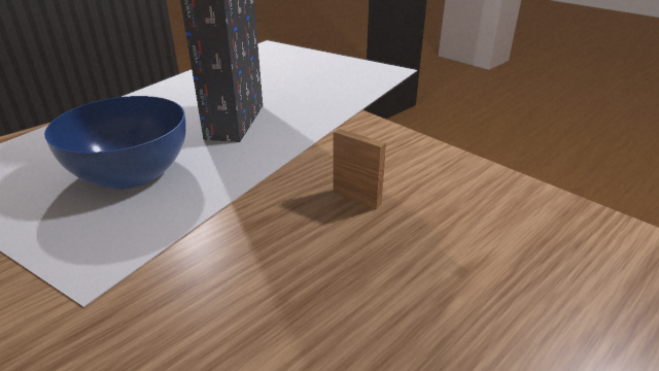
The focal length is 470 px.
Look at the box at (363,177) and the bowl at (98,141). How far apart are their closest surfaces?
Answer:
17.4 cm
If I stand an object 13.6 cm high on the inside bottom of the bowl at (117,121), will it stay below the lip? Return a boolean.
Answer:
false
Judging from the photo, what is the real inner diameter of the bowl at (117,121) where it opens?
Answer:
14.4 cm
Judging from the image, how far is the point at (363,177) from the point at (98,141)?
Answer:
34.0 cm
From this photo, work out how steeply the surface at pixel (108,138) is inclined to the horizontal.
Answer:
54°
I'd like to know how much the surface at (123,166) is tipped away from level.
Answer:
77°
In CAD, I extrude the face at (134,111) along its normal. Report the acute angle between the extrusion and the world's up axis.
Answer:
78°
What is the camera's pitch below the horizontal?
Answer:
33°
